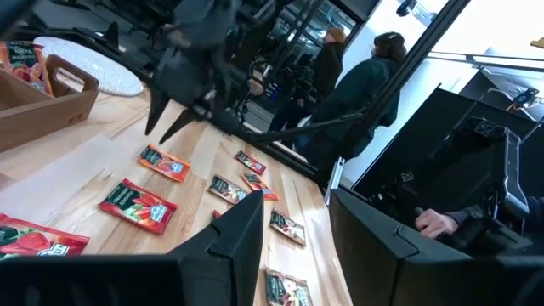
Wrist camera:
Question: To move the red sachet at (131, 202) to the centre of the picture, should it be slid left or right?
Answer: right

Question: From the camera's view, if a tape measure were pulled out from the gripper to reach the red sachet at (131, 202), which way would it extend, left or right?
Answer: left

